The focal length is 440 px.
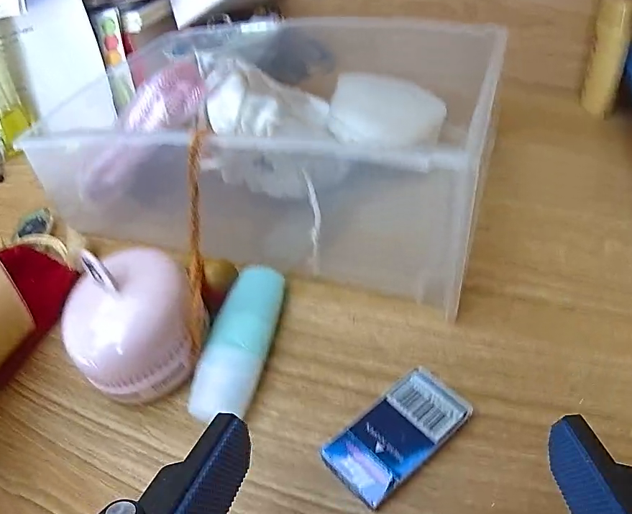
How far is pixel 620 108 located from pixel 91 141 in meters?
0.39

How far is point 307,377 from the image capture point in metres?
0.17

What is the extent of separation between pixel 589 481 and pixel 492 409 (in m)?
0.07

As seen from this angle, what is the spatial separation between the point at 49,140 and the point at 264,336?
0.521ft

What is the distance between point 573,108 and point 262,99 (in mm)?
255

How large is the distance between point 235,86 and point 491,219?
148mm

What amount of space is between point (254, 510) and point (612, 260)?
0.649 feet

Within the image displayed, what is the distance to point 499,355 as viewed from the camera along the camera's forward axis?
0.16 metres

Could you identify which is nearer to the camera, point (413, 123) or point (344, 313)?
point (344, 313)

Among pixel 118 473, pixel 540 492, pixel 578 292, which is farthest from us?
pixel 578 292

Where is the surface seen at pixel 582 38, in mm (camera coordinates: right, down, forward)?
(209, -191, 290)

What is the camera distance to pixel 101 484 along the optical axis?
14.4 cm

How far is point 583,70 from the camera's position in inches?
12.07

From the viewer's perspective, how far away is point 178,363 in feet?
0.53

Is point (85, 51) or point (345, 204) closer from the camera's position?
point (345, 204)

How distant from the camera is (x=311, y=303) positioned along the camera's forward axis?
0.19 m

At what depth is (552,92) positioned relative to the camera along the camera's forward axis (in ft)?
1.07

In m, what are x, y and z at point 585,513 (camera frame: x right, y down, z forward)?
(0.055, 0.054, 0.069)

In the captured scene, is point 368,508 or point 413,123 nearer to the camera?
point 368,508

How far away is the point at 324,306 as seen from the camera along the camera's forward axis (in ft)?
0.63

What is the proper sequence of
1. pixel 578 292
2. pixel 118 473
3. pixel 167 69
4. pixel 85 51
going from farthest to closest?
pixel 85 51 → pixel 167 69 → pixel 578 292 → pixel 118 473

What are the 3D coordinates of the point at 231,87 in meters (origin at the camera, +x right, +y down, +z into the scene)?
(-0.044, -0.085, 0.209)

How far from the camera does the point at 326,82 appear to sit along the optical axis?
29.2 centimetres
